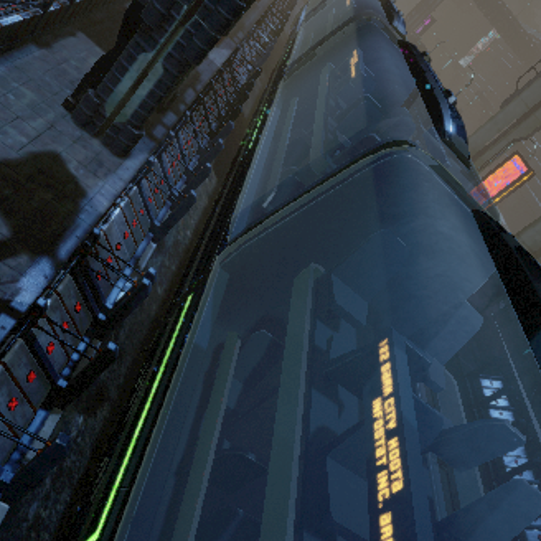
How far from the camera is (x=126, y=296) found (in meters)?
7.19

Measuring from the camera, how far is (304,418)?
6.37m

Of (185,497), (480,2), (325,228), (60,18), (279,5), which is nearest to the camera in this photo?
(185,497)

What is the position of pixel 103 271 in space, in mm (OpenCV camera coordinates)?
(-2292, 13, 7539)

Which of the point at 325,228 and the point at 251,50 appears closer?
the point at 325,228

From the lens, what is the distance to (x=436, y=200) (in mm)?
5729

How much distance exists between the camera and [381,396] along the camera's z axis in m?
2.82

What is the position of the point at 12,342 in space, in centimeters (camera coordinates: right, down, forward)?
(-241, 68, 520)

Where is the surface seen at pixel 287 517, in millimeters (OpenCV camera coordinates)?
(103, 1358, 2899)

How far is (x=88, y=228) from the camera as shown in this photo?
8.63 m

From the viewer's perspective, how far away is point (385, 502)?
7.65 feet

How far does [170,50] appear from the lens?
912 cm

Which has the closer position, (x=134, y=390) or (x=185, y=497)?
(x=185, y=497)

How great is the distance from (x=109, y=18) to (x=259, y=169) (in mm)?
7711

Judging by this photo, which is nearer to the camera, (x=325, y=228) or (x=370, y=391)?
(x=370, y=391)

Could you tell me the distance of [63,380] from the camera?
6.22 metres

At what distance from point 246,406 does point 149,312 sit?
4.11 metres

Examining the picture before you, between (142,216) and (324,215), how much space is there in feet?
13.2

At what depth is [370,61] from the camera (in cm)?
1280

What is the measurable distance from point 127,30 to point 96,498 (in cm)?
759

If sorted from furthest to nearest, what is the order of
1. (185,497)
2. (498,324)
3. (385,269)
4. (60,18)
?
(498,324), (60,18), (385,269), (185,497)

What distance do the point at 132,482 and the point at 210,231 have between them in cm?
494

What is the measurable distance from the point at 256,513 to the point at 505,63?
71.0 metres
